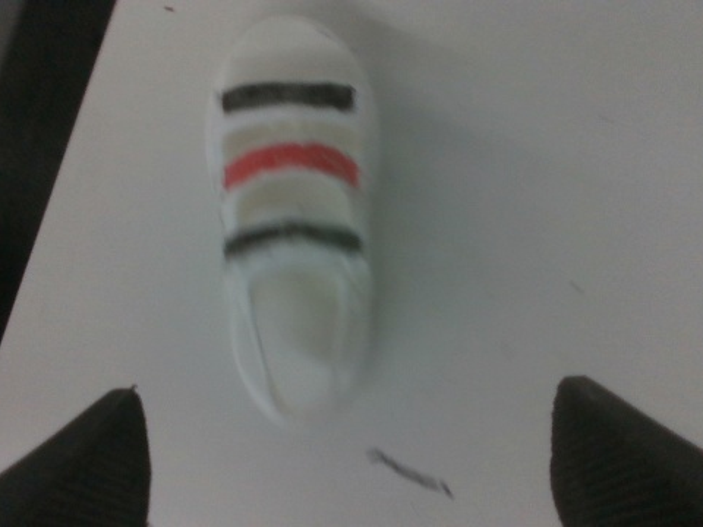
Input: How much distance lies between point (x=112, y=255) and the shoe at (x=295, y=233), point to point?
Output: 76 mm
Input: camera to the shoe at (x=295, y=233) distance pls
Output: 189 mm
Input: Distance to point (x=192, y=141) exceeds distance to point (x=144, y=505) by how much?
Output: 111 mm
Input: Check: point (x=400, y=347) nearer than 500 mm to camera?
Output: yes
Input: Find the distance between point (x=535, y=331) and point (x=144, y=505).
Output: 158 mm
